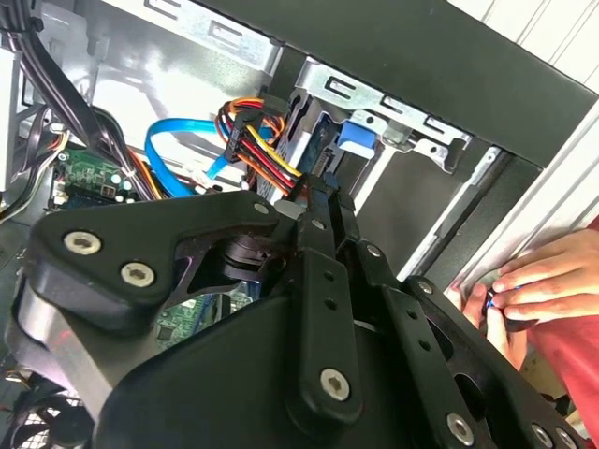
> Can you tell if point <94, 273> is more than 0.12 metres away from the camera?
No.
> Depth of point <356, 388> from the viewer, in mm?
64 millimetres.
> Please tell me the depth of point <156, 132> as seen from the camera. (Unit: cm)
18.3 centimetres.
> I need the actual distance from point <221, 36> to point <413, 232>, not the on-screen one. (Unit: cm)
15.7 centimetres.
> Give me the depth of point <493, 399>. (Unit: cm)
8.7 centimetres.
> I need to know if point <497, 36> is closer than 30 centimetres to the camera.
Yes.
